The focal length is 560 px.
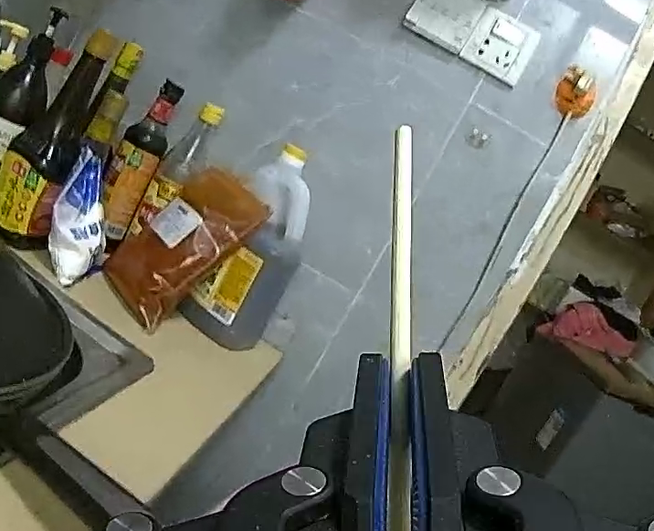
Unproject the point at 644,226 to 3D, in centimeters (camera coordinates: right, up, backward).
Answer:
(119.8, 13.5, -188.1)

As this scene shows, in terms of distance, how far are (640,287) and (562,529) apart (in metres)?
2.168

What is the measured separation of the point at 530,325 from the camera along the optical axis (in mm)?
1908

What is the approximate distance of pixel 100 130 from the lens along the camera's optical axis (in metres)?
0.666

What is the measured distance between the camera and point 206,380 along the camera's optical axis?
582mm

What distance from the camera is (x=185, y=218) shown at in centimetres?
64.2

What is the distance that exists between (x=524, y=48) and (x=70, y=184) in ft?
1.921

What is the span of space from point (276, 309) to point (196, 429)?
29.4 centimetres

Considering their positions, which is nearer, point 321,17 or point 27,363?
point 27,363

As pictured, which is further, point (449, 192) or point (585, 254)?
point (585, 254)

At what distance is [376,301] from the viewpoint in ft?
2.445

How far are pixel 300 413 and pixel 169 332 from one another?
244mm

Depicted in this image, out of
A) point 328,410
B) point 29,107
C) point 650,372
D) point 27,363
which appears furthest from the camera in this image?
point 650,372

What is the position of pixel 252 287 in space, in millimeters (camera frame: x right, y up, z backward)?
(-88, -27, -662)

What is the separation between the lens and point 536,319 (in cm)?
189.8

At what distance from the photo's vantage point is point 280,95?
730 mm

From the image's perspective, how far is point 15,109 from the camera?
57.5 centimetres

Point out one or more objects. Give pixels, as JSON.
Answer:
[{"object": "chopstick", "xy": [402, 251]}]
